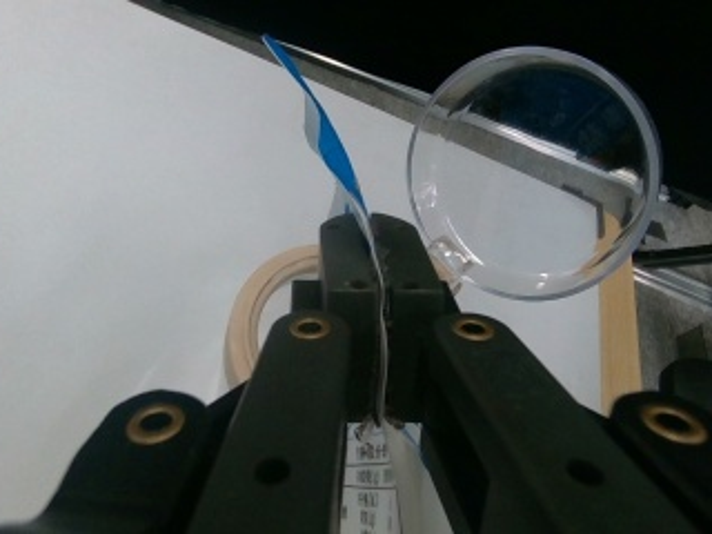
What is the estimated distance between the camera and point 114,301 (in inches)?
9.70

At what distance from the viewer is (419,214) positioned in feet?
0.599

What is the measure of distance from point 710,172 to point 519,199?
4.411 feet

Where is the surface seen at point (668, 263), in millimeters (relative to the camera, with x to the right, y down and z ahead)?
(866, -9, 1378)

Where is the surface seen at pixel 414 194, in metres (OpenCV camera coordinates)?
(0.021, -0.027, 0.179)

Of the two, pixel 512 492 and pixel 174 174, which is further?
pixel 174 174

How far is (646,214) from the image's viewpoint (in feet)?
0.449

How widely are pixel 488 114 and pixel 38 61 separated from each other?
32.1 centimetres

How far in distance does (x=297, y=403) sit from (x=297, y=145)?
30.7cm

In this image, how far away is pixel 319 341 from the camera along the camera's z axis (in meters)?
0.077

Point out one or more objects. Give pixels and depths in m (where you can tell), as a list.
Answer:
- ring (259,301)
- cup (532,172): 0.168 m

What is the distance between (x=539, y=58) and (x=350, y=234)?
7.9 cm

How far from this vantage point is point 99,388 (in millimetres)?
221

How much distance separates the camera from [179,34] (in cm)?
38.0

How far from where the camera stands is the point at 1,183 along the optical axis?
264 millimetres

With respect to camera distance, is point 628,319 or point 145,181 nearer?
point 145,181

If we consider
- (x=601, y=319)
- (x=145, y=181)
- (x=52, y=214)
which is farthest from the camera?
(x=601, y=319)

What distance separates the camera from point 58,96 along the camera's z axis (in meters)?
0.310
